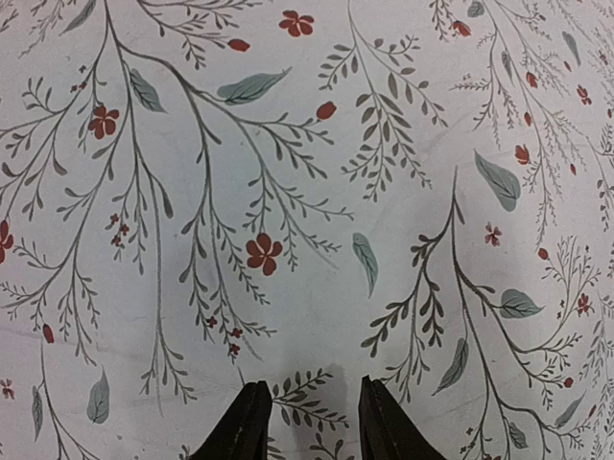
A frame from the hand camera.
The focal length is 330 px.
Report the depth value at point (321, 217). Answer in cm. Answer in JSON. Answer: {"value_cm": 12.3}
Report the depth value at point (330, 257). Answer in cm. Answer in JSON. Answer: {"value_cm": 12.2}
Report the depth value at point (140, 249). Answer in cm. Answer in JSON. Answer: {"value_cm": 11.2}
